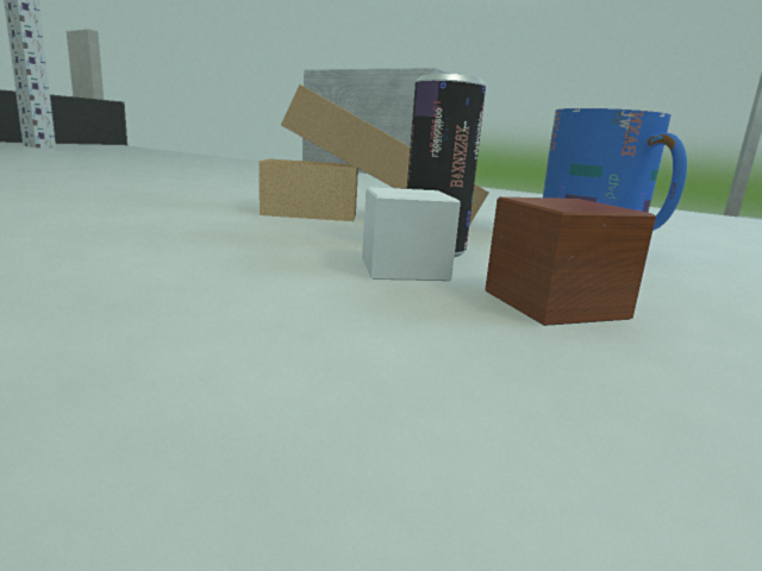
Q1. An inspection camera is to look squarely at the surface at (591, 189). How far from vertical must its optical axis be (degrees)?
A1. 89

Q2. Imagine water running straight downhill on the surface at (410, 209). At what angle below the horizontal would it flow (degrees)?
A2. 90

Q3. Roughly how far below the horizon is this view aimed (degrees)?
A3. 17

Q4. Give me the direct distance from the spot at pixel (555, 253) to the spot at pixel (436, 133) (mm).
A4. 157

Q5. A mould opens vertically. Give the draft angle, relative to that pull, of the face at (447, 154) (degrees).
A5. 0

